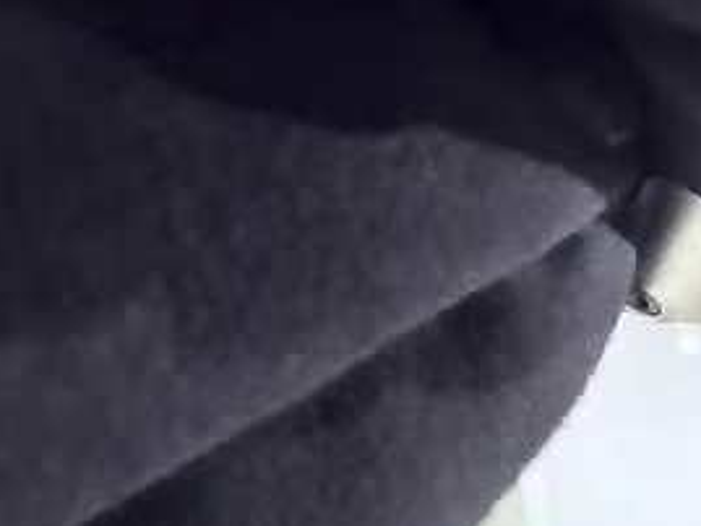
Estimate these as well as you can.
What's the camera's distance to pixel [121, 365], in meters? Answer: 0.063 meters or so.
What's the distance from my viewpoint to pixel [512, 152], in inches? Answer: That's 2.7 inches.
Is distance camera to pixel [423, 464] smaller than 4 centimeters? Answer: No
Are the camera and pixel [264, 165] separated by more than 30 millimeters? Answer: Yes
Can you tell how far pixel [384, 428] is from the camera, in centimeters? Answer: It's 7.3 centimeters away.
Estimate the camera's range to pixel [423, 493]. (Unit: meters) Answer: It's roughly 0.075 meters from the lens.
